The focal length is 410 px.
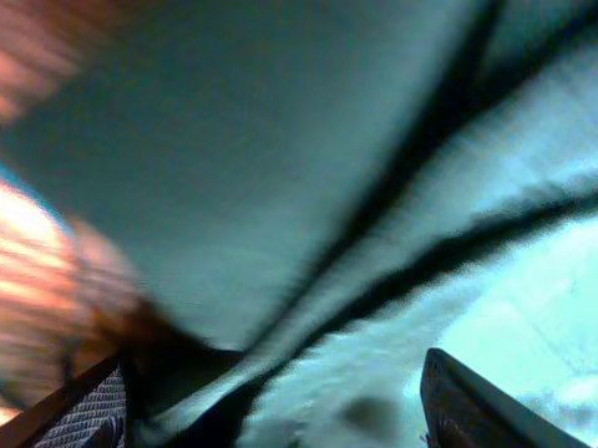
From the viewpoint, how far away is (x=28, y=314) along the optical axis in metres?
0.075

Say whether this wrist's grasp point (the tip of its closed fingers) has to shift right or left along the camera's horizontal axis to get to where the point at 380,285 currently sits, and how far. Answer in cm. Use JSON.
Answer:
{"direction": "right", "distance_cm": 2.6}

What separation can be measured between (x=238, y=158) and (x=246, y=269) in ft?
0.093

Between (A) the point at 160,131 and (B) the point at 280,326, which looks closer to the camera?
(A) the point at 160,131

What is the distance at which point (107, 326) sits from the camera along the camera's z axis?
0.084 metres

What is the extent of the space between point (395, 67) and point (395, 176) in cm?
2.2

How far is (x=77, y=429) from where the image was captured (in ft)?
0.219

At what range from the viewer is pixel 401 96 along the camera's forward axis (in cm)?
6.6

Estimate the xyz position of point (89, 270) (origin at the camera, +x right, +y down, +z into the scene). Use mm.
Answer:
(-38, 9, 72)

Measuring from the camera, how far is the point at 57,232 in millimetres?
64

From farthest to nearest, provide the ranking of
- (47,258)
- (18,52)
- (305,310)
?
(305,310), (47,258), (18,52)

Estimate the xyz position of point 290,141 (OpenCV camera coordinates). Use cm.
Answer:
(-0.1, -1.3, 6.6)

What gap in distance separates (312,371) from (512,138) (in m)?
0.087

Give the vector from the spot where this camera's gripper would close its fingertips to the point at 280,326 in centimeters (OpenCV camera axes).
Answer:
(0.0, -0.7, 1.0)

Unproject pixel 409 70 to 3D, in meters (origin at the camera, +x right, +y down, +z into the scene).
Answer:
(0.017, -0.024, 0.063)

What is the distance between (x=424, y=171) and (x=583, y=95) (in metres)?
0.034

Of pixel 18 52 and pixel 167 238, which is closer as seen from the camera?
pixel 18 52

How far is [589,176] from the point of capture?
9.9 cm

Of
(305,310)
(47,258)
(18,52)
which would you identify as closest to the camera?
(18,52)

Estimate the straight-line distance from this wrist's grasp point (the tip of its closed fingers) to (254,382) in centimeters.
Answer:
3.0

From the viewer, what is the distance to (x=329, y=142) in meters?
0.068

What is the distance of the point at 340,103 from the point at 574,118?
0.053 meters

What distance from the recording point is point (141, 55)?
1.95 inches

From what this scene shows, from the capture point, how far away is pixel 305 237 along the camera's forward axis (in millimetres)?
83

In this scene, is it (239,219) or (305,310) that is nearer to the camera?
(239,219)

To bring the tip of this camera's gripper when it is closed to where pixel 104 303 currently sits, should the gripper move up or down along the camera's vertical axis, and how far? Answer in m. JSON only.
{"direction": "up", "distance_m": 0.018}
